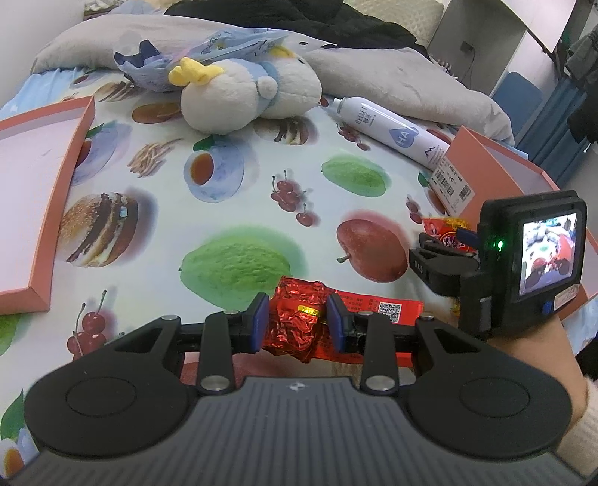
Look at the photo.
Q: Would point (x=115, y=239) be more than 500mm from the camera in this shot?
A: No
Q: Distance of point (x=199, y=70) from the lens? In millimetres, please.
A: ~270mm
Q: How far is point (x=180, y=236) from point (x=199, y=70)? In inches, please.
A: ~7.6in
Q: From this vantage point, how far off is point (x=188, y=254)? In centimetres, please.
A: ~23.3cm
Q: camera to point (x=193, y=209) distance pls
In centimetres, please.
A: ~26.7cm
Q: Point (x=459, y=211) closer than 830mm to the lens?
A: Yes
